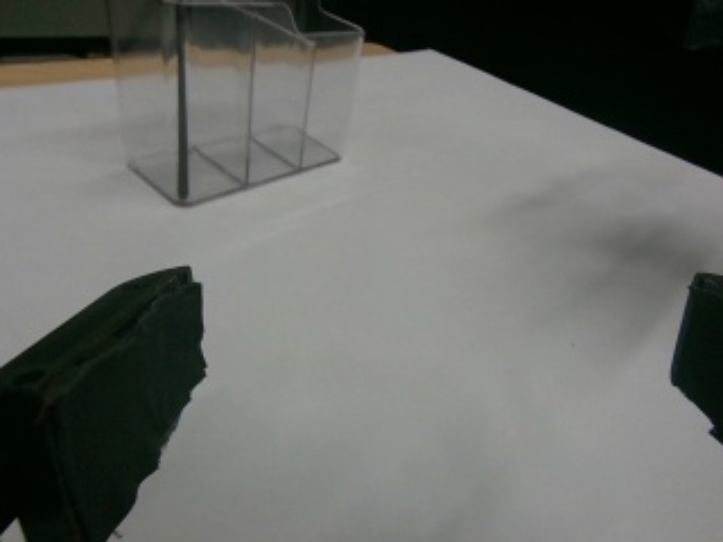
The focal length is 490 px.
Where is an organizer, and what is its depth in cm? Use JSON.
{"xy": [236, 71], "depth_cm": 24.0}
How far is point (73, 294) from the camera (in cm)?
20.0
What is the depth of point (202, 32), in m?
0.22
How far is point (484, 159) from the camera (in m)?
0.40
